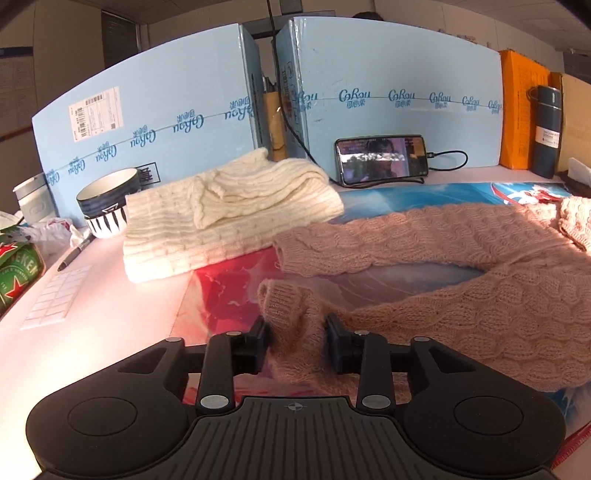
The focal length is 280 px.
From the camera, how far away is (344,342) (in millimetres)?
102

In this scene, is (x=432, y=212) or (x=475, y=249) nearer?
(x=475, y=249)

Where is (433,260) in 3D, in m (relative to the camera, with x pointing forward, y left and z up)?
(0.216, -0.117, -0.006)

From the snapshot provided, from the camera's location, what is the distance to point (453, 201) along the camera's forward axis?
0.336 meters

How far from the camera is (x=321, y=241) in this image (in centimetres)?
25.1

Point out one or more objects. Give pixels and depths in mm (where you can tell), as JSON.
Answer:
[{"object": "green can", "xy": [18, 273]}, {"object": "pen", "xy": [75, 251], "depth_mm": 329}, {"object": "folded cream knit sweater", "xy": [229, 218], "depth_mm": 273}, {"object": "bowl", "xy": [107, 203], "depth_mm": 321}, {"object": "phone", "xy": [382, 158], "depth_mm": 413}, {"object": "printed desk mat", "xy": [221, 295], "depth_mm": 222}]

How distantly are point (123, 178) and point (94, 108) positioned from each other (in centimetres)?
14.8

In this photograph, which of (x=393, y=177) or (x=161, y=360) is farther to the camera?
(x=393, y=177)

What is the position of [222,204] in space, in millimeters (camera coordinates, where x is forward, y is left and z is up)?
(274, 78, 51)

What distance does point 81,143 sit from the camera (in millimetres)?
362

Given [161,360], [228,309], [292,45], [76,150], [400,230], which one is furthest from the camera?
[76,150]

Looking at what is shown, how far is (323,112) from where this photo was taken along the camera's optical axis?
1.235 ft

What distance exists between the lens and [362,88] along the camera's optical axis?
367mm

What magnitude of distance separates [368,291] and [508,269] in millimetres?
118

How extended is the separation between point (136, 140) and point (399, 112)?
17.38 inches

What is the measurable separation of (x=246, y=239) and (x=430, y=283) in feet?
0.555

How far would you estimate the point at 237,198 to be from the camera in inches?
11.39

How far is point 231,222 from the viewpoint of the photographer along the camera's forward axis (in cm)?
26.7
